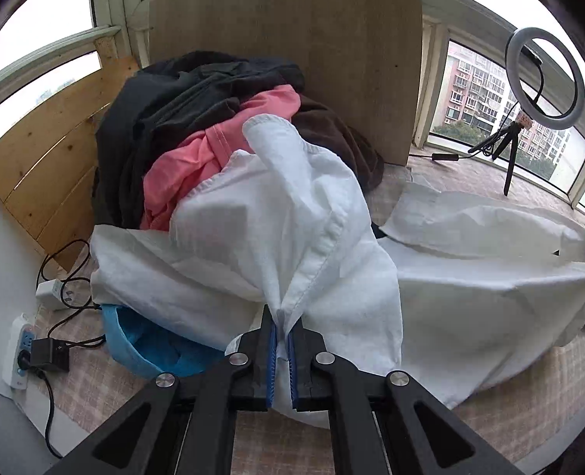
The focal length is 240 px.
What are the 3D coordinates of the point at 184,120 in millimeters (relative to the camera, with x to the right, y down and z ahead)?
(-108, -120, 201)

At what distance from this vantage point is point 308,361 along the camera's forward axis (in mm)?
73

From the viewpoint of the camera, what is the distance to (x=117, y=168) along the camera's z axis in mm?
205

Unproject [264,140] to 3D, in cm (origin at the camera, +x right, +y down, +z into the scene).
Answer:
(-1.5, -5.3, 12.1)

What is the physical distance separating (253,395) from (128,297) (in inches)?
5.61

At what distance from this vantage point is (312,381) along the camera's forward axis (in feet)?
0.213

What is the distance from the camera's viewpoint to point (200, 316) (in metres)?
0.147

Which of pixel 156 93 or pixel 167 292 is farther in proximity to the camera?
pixel 156 93

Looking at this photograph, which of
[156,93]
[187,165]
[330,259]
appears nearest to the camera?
[330,259]

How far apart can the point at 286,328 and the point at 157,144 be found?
21.5cm

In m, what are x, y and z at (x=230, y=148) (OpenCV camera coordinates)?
(-0.052, -0.077, 0.189)

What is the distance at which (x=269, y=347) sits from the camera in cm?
7.9

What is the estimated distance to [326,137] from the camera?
0.252m

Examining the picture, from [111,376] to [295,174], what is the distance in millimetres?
305

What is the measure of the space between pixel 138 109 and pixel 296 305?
0.269 meters

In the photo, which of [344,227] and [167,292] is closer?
[344,227]

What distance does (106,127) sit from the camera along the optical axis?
0.190 metres

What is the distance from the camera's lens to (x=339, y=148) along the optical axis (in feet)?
0.879

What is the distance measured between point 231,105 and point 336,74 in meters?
0.298

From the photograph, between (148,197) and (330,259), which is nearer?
(330,259)

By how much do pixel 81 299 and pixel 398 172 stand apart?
615mm

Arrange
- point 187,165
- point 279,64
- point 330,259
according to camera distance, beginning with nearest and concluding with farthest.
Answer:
1. point 330,259
2. point 187,165
3. point 279,64

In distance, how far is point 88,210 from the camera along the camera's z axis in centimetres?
33.0
